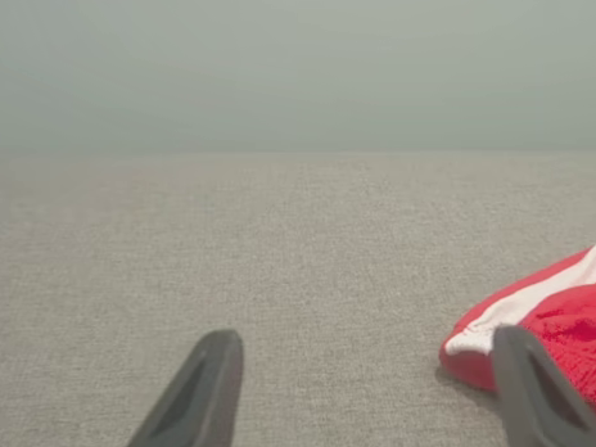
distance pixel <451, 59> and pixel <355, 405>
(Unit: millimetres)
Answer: Measured in 3D, the distance from pixel <451, 59> to pixel <355, 405> is 602 millimetres.
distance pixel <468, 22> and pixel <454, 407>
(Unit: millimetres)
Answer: Measured in 3D, the distance from pixel <468, 22> to pixel <454, 407> is 600 millimetres.
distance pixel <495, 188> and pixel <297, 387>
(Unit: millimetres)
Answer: Measured in 3D, the distance from pixel <495, 188> to pixel <297, 387> is 228 millimetres.
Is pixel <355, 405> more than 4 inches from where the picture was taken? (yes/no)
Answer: Yes
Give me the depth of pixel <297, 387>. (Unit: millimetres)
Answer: The depth of pixel <297, 387> is 241 millimetres.
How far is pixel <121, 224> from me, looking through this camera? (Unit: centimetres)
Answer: From the viewpoint of this photo, pixel <121, 224> is 36.2 centimetres away.
